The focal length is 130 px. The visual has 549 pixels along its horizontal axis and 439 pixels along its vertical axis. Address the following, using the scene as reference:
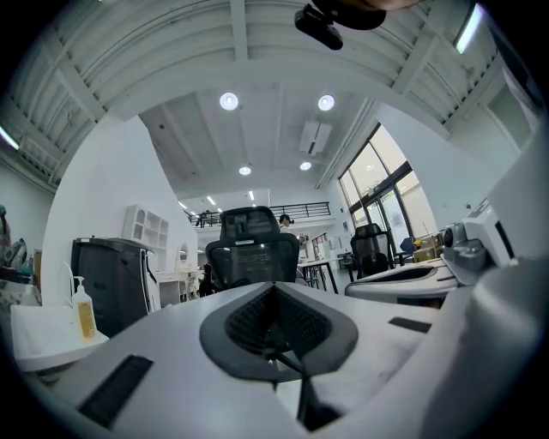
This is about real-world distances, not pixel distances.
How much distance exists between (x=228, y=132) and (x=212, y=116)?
0.919 metres

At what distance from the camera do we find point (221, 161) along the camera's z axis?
5827mm

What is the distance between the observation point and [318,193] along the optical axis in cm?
692.4

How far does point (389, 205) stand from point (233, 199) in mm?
6786

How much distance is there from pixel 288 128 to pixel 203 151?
3.826 meters

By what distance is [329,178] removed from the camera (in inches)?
250.41

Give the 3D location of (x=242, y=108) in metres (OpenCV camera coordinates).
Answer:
(-1.087, -3.910, 3.692)

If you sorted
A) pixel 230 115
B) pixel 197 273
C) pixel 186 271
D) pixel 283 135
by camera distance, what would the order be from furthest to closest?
pixel 283 135 → pixel 230 115 → pixel 197 273 → pixel 186 271

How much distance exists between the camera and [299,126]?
4.546m

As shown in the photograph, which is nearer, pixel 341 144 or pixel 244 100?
pixel 244 100

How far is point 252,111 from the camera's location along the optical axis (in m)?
3.861

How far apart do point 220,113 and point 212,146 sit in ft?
5.146

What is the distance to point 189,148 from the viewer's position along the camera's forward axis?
15.153 ft

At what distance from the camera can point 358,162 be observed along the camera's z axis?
452.4cm

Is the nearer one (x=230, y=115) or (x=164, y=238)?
(x=164, y=238)

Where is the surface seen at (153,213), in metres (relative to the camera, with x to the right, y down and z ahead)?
(-2.399, -0.101, 2.068)

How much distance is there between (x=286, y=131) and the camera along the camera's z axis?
478.4cm

